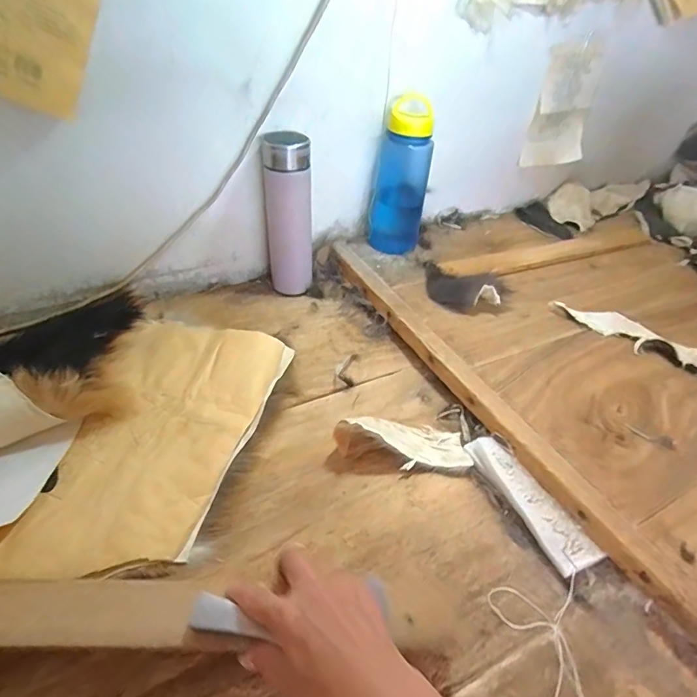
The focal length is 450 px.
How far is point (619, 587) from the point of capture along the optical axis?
0.393 meters

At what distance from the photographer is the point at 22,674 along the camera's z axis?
0.324 meters

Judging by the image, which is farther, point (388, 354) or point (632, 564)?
point (388, 354)

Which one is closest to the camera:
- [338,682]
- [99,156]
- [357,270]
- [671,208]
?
[338,682]

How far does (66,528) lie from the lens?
0.389 m

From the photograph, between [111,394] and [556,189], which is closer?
[111,394]

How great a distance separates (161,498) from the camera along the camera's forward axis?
42.1 cm

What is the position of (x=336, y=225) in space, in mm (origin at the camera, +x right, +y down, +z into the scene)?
(-20, -203, 738)

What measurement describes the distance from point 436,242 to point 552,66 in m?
0.335

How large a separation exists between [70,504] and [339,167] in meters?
0.554

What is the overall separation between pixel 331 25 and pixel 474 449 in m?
0.525

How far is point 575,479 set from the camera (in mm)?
431

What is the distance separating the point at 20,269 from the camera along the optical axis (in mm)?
576

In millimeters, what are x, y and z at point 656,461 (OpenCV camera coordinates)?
(316, 116, 459)

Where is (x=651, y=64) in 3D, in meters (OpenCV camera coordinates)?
(0.557, -0.522, 0.823)

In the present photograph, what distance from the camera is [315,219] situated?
0.720 m

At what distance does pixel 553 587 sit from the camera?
1.299ft

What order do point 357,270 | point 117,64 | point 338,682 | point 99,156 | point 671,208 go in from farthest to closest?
1. point 671,208
2. point 357,270
3. point 99,156
4. point 117,64
5. point 338,682

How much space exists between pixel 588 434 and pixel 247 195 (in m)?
0.532

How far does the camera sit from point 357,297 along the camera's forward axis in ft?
2.227

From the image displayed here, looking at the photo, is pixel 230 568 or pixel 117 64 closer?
pixel 230 568

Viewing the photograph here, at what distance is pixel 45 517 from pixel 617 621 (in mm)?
503

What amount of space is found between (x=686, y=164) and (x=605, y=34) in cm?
46.6
